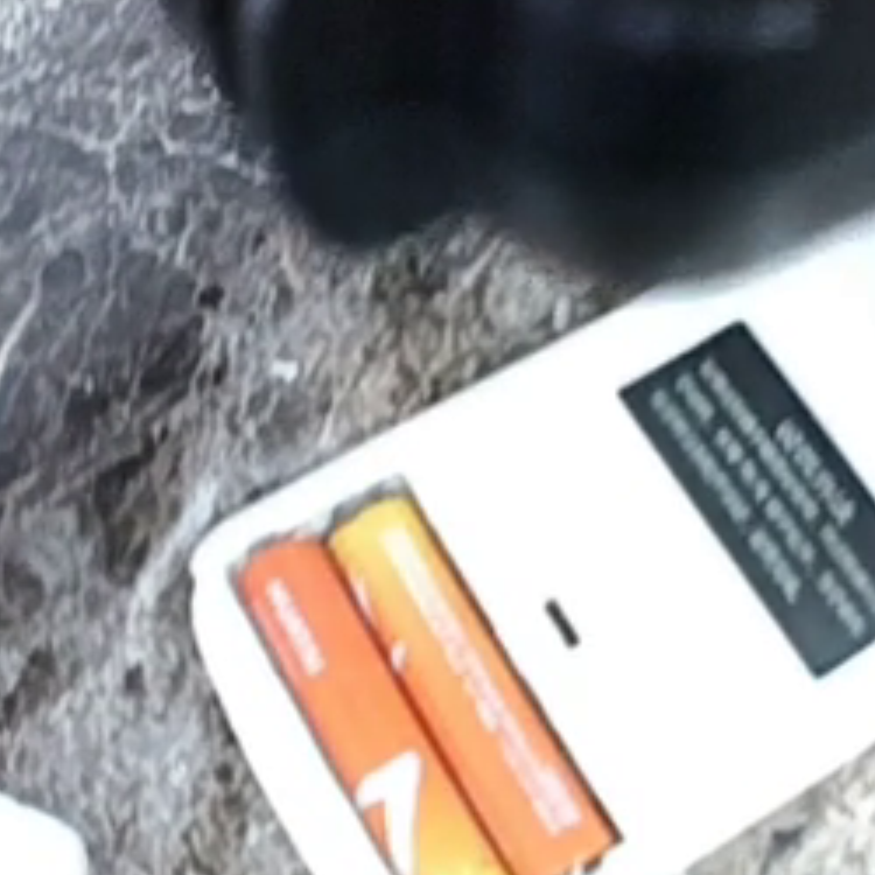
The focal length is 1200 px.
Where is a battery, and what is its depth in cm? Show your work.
Pixel: (523, 785)
Edges: (358, 512), (574, 872)
Size in the image = sqrt((574 - 358)**2 + (872 - 512)**2) = 420 px
Real size ~ 4.2 cm
Distance = focal length * real size / size in the image = 1200 * 4.2 / 420 = 12.0 cm
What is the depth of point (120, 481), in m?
0.134
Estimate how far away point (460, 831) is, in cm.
11.3
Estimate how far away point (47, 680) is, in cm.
12.6
